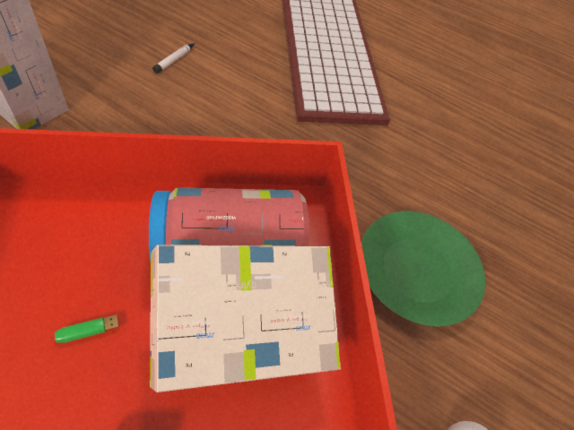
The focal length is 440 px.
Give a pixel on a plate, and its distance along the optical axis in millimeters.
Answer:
[422,268], 491 millimeters

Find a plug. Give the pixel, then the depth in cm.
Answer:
[86, 329], 39.7 cm

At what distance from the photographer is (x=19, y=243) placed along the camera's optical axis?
0.446 metres

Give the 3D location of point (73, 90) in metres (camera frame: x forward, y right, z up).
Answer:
(0.580, -0.281, 0.165)

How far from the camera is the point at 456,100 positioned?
67.5cm

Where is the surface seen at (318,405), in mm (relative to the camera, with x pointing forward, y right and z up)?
(396, 29, -172)

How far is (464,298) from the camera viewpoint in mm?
467

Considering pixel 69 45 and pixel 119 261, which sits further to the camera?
pixel 69 45

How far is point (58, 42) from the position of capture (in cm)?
62.9

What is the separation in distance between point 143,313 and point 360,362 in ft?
0.685

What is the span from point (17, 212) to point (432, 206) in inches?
18.70

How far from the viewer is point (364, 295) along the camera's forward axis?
38.5 cm

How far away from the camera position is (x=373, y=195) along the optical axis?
546 mm

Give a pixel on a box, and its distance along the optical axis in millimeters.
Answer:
(239, 314), 335 millimeters

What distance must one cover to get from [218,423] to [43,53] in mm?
429

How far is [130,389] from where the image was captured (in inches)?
15.08

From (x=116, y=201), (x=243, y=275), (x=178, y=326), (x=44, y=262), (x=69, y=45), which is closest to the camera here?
(x=178, y=326)

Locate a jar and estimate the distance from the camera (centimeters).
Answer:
[228, 218], 39.6 centimeters

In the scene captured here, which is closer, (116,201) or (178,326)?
(178,326)

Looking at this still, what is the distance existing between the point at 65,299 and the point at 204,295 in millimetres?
177

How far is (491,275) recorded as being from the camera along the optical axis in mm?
503
